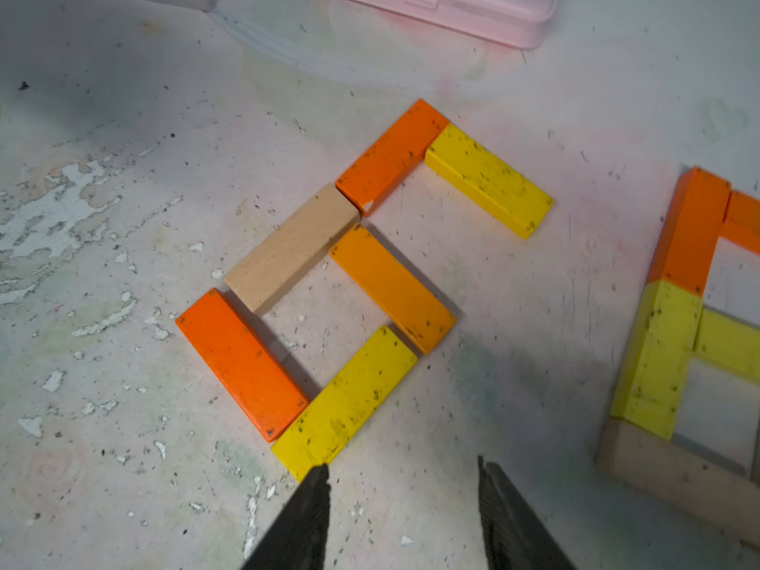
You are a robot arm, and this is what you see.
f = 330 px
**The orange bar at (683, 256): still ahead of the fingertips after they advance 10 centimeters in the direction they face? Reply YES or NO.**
YES

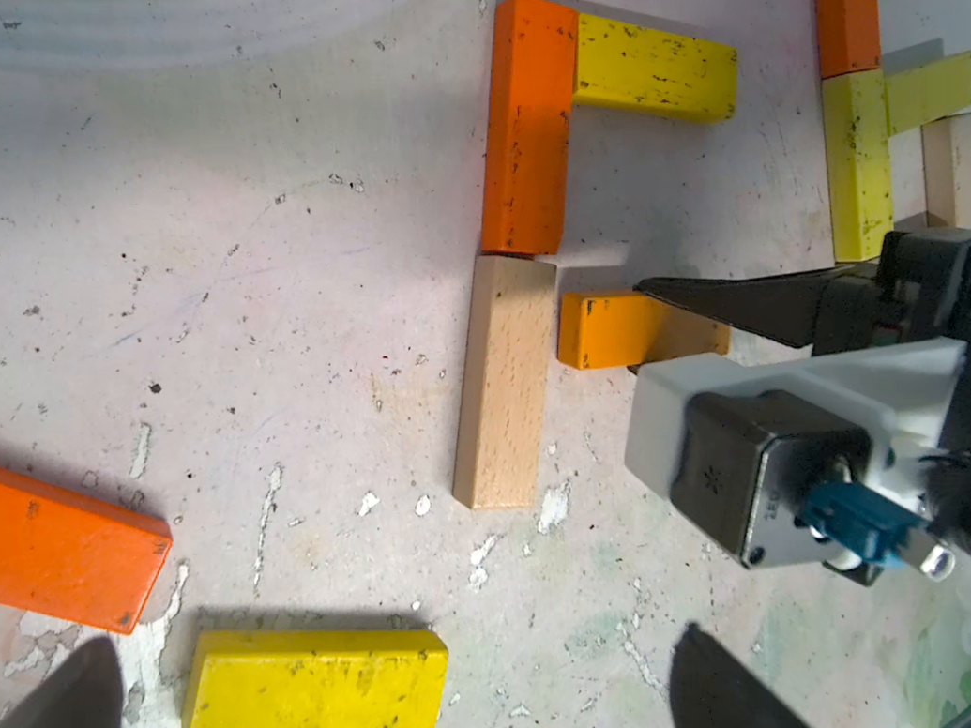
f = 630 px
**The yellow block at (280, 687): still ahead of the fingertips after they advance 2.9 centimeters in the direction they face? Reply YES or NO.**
YES

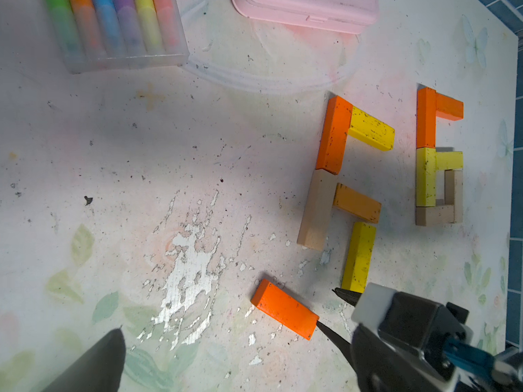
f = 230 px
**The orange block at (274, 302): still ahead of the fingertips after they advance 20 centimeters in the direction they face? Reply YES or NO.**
NO

